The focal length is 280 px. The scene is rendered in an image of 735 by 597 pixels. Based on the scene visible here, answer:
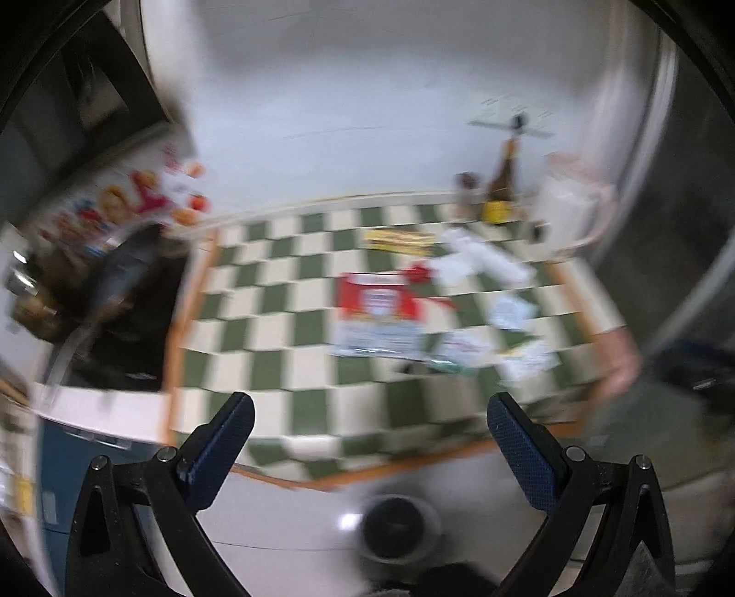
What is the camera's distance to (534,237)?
570mm

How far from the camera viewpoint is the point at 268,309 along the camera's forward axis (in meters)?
0.526

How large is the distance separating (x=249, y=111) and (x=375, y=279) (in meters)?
0.465

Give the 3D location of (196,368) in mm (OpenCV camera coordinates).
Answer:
(-320, 104, 447)

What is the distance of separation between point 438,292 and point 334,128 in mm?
423

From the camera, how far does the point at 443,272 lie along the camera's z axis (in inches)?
22.41

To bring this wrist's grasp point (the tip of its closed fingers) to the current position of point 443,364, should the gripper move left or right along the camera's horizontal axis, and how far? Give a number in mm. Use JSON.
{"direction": "right", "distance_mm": 123}

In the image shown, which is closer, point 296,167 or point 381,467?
point 381,467

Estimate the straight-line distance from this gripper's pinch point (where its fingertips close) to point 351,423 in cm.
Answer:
29.6

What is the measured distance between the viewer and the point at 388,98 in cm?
47.6

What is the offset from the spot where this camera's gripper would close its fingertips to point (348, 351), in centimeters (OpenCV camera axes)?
(-3.4, 3.1, 33.8)

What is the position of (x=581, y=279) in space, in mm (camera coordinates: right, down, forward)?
(528, -80, 552)

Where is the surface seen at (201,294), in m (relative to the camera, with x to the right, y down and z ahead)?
(-0.378, -0.040, 0.558)

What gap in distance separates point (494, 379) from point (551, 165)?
0.454m

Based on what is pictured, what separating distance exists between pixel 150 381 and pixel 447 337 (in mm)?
586

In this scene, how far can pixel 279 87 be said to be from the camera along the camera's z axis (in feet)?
1.378

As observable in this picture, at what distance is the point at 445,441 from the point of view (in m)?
0.456

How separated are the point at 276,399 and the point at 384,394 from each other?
0.171 metres

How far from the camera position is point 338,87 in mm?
443

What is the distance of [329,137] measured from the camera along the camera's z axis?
54.0cm

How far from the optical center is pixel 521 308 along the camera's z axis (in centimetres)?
50.7

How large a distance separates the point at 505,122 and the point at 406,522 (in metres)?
1.294

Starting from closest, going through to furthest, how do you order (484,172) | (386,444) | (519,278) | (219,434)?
(219,434) < (386,444) < (519,278) < (484,172)

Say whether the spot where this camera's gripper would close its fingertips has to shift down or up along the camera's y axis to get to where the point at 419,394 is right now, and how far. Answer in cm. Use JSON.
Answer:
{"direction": "down", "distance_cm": 9.2}

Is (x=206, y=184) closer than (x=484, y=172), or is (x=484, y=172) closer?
(x=206, y=184)

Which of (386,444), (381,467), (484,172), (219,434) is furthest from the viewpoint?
(484,172)

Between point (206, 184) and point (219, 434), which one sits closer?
point (219, 434)
